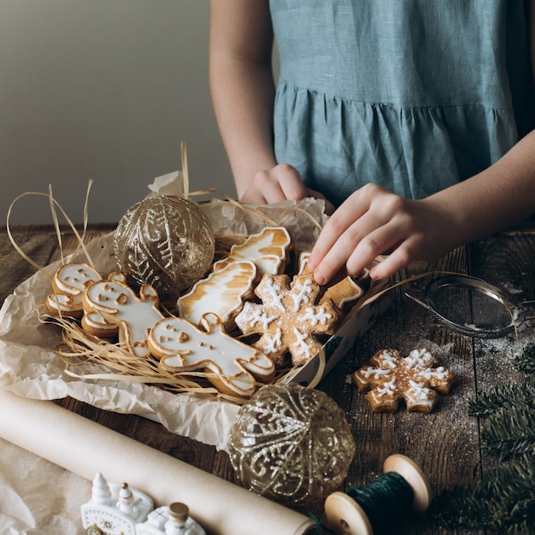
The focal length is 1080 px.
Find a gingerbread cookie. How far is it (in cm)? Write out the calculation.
Pixel: (210, 355)
Edge pixels: (150, 331), (271, 379)
Size in the image = sqrt((271 - 150)^2 + (379 - 331)^2) = 130 px
Real size ≈ 9.6 cm
Distance = focal length * real size / size in the image = 1080 * 9.6 / 130 = 79.8 cm
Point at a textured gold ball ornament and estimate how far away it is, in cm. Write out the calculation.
Pixel: (291, 444)
Edge pixels: (236, 420), (348, 469)
Size in the image = sqrt((348 - 236)^2 + (469 - 420)^2) = 122 px
Real size ≈ 7.9 cm
Distance = focal length * real size / size in the image = 1080 * 7.9 / 122 = 69.9 cm
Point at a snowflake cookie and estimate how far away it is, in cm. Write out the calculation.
Pixel: (288, 318)
Edge pixels: (243, 309), (335, 326)
Size in the image = sqrt((335 - 243)^2 + (326 - 309)^2) = 94 px
Real size ≈ 7.2 cm
Distance = focal length * real size / size in the image = 1080 * 7.2 / 94 = 82.7 cm
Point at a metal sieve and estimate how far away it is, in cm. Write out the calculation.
Pixel: (471, 305)
Edge pixels: (406, 290), (531, 317)
Size in the image = sqrt((531 - 406)^2 + (317 - 290)^2) = 128 px
Real size ≈ 10.3 cm
Distance = focal length * real size / size in the image = 1080 * 10.3 / 128 = 86.9 cm
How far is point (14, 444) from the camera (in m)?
0.77
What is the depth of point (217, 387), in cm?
79.3
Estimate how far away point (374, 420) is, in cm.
76.8
